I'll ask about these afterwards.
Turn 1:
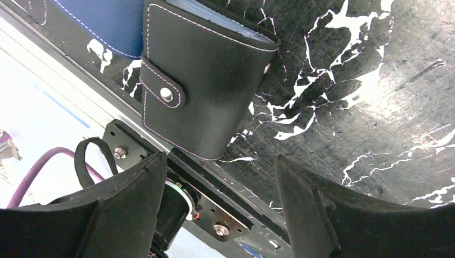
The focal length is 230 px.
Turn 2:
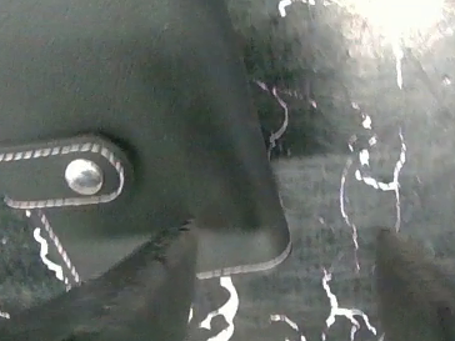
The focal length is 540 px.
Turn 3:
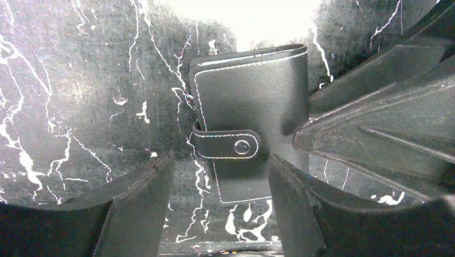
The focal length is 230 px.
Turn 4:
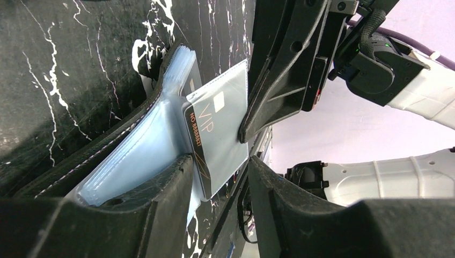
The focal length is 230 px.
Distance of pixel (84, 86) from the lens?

10.7 centimetres.

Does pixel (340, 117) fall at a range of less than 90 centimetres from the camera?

Yes.

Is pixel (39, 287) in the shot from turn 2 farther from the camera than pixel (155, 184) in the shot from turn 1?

Yes.

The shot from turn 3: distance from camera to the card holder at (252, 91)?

13.6 centimetres.

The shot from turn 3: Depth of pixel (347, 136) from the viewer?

11.6 centimetres.

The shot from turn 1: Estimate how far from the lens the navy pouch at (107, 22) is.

14.3 centimetres.

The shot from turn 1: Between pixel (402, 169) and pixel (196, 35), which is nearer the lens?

Pixel (196, 35).

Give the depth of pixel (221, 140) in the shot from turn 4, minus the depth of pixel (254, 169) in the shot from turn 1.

-4.8 centimetres.

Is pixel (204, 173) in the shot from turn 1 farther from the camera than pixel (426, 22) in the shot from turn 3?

Yes.

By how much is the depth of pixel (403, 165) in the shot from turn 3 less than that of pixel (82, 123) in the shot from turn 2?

3.1 centimetres.

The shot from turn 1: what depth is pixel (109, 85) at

21.6 centimetres.

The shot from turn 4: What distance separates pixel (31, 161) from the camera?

8.7 centimetres.

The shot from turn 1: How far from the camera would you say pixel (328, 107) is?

14.4 centimetres.

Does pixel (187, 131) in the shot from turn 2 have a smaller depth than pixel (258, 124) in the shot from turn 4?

Yes.

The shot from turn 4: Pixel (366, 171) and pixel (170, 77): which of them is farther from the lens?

Pixel (366, 171).

